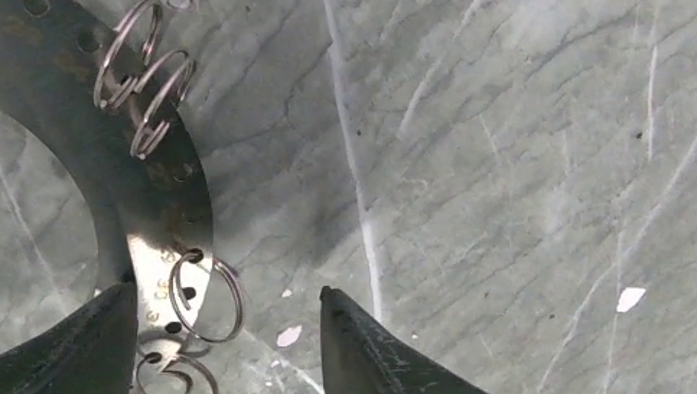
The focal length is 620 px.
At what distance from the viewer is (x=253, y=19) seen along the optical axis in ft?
0.415

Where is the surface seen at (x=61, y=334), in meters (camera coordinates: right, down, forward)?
(-0.050, 0.024, 0.101)

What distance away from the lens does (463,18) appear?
0.461 feet

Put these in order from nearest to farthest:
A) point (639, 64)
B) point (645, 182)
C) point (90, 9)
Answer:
point (90, 9), point (639, 64), point (645, 182)

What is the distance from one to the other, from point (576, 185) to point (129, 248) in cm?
11.6

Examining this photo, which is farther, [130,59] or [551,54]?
[551,54]

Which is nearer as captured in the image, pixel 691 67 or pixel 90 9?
pixel 90 9

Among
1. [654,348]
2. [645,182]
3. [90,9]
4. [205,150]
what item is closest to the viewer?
[90,9]

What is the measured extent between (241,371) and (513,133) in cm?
9.6

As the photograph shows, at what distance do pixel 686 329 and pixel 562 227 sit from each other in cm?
7.4

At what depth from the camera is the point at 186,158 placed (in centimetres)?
13.5

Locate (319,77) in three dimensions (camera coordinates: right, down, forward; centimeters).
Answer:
(-0.7, -2.6, 13.7)

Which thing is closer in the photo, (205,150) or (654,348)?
(205,150)

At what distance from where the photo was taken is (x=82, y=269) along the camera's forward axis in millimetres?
142

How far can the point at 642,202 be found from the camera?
0.604 feet

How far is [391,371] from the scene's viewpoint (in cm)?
9.3

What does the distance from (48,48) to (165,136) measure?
0.029 m

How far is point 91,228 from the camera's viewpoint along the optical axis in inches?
5.41

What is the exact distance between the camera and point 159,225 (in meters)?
0.142

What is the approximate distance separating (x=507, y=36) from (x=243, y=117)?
0.061 meters

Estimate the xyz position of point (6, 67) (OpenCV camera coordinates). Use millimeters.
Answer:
(-67, -26, 115)

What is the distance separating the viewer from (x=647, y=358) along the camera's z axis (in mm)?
222

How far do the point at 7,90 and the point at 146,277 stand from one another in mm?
55
